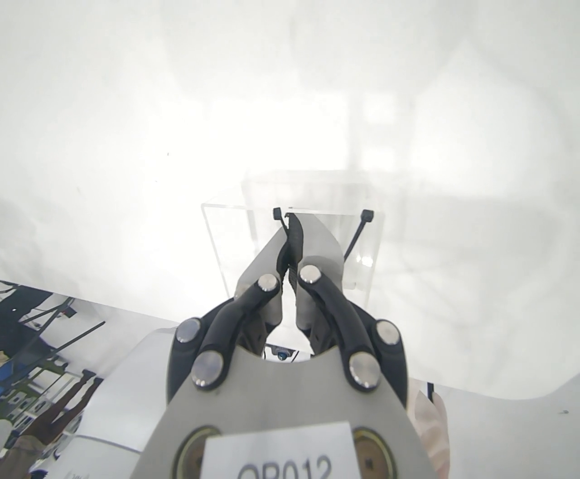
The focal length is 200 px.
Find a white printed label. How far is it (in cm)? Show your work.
Location: (321, 451)
Edge pixels: (204, 450), (355, 450)
Span in pixels = 355 - 204 = 151 px
Physical span ≈ 3.3 cm
Depth = focal length × physical span / span in pixels = 200 × 3.3 / 151 = 4.4 cm
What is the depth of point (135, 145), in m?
0.15
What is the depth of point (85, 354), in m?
2.34
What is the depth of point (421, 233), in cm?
13.1
